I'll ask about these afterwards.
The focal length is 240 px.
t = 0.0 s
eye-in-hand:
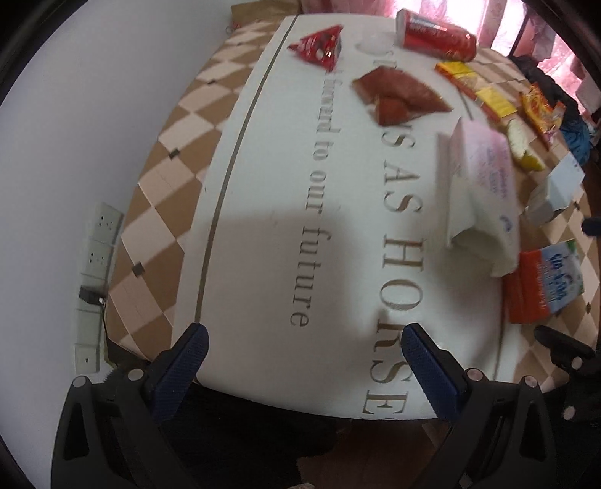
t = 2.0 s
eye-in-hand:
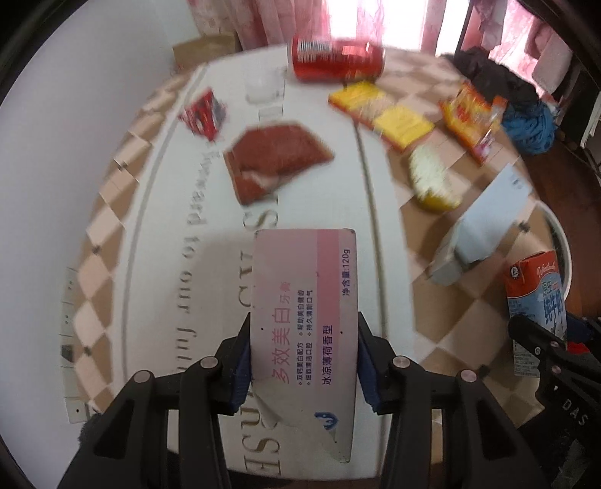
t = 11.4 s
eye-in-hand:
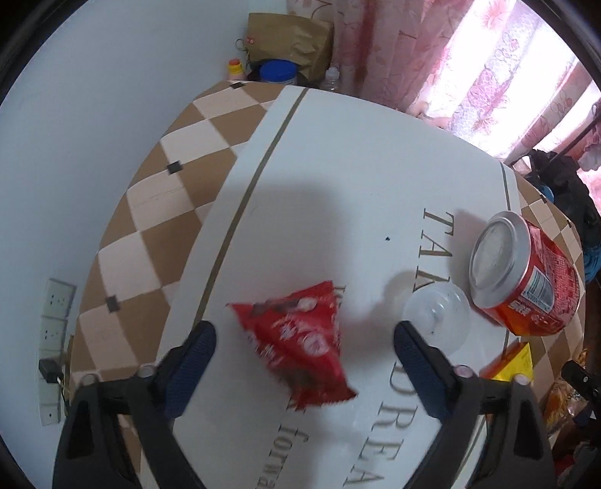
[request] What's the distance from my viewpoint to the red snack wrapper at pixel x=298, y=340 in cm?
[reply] 10.0 centimeters.
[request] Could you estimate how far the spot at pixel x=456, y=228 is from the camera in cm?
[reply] 14.7 centimeters.
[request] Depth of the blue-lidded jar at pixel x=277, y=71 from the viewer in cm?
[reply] 62.3 centimeters.
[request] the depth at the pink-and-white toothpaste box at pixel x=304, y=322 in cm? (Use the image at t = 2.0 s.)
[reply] 9.3 centimeters.
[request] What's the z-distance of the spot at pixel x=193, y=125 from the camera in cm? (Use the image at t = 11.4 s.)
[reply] 18.4 centimeters.
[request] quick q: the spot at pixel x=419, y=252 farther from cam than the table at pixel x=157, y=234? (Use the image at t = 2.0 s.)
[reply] No.
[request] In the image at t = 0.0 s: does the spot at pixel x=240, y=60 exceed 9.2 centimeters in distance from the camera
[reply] Yes.
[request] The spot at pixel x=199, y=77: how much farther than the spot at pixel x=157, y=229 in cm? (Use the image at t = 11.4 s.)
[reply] 38.2 centimeters.
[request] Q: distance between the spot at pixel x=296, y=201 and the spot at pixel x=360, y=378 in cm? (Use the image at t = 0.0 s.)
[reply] 11.7 centimeters.
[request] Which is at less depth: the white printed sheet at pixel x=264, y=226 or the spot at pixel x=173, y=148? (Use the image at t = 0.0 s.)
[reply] The white printed sheet at pixel x=264, y=226.
